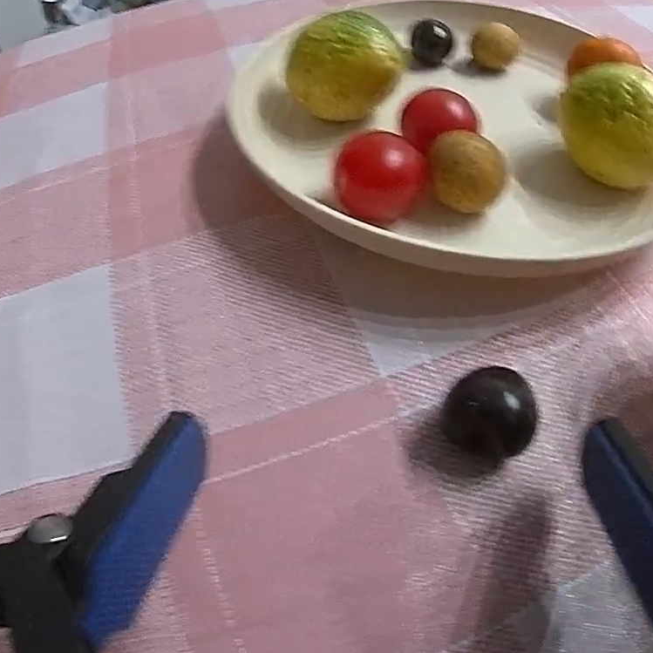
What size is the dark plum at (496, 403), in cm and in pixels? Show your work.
True size ≈ 2.6 cm
Endpoints: (470, 457), (513, 369)
Size in pixels = √((513 - 470)² + (457 - 369)²) = 98 px
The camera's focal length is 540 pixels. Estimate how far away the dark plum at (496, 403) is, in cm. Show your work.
Distance = focal length × true size / size in pixels = 540 × 2.6 / 98 = 14.3 cm
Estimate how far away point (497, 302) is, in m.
0.176
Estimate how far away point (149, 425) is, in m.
0.143
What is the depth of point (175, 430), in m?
0.100
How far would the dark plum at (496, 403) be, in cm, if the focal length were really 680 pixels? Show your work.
Distance = focal length × true size / size in pixels = 680 × 2.6 / 98 = 18.0 cm
